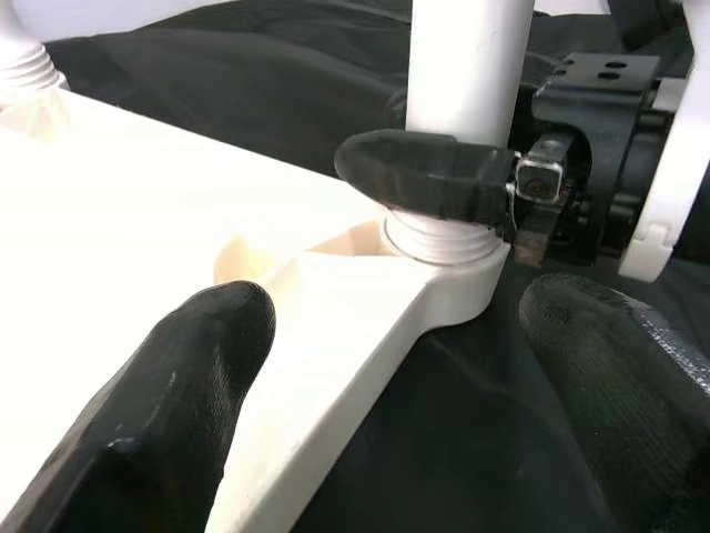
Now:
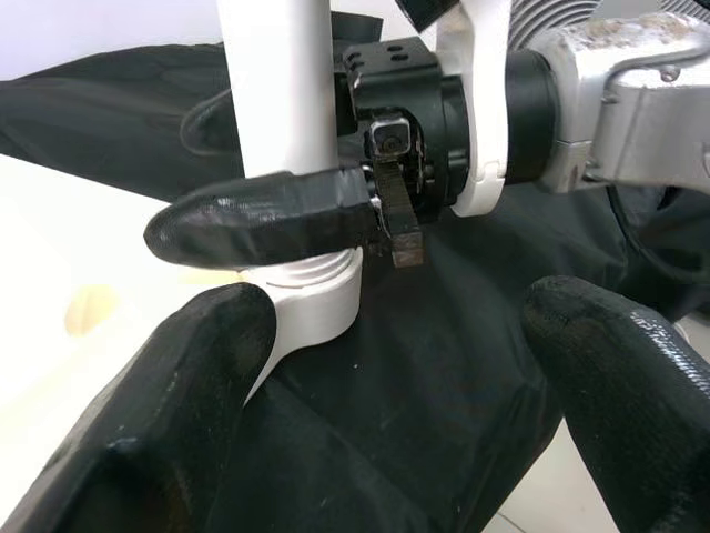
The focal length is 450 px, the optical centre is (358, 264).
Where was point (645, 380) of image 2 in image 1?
on the gripper
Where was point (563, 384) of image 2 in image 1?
on the gripper
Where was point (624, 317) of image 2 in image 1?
on the gripper
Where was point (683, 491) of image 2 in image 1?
on the gripper
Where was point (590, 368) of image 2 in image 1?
on the gripper
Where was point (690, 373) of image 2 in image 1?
on the gripper
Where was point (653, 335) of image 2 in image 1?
on the gripper
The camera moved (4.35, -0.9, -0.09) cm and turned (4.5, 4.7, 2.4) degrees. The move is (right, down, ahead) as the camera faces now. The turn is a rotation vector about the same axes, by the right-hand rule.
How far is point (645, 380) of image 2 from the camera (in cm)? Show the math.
Same point in image 1: it moves with the camera, so can't triangulate
Depth by eye ~ 6.2 cm
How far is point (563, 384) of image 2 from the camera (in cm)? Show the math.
Same point in image 1: it moves with the camera, so can't triangulate
Depth by eye ~ 8.7 cm
